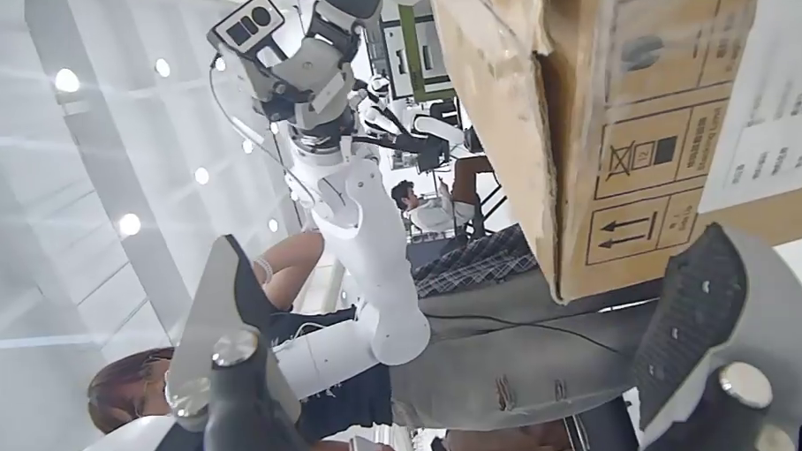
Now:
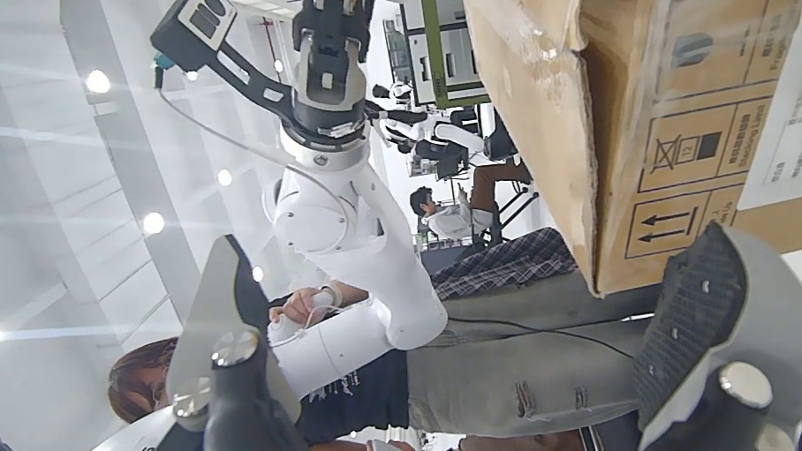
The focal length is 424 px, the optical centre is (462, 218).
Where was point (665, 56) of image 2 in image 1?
[613, 60]
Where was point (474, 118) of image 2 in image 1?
[454, 110]
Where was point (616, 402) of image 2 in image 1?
[595, 393]
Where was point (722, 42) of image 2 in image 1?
[674, 44]
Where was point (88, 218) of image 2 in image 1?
[61, 221]
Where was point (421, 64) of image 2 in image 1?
[398, 57]
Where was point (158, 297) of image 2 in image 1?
[137, 301]
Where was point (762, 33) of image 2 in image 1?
[716, 33]
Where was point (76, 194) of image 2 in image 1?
[48, 197]
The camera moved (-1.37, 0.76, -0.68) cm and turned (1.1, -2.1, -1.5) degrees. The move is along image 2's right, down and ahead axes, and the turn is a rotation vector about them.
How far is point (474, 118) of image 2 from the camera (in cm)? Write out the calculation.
In image 1: (454, 110)
Lens distortion: small
Without the rotation = (454, 110) rotated by (-1.1, 2.1, 1.5) degrees = (472, 119)
Shift in x = 472 - 474 = -2 px, too small to triangulate
Depth by eye: about 384.3 cm
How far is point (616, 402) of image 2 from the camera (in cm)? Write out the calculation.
In image 1: (595, 393)
Lens distortion: small
Without the rotation = (595, 393) rotated by (-1.1, 2.1, 1.5) degrees = (609, 409)
Shift in x = 609 - 616 = -7 px, too small to triangulate
Depth by eye: about 82.3 cm
